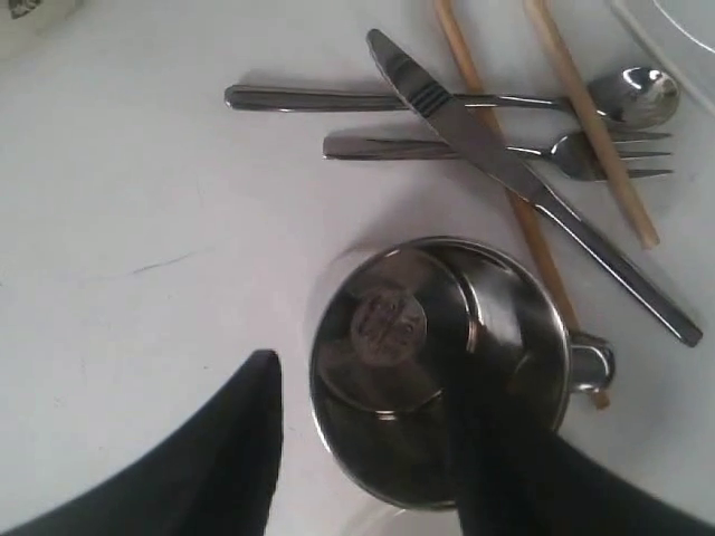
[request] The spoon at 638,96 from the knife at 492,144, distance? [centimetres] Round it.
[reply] 7 cm
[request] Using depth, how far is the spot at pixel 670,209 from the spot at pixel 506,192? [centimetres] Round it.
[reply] 8 cm
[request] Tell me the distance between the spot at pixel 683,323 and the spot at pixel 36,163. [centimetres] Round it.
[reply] 29 cm
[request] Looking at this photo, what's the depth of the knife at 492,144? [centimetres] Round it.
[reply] 25 cm
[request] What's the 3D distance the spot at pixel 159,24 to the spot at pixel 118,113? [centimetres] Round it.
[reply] 4 cm
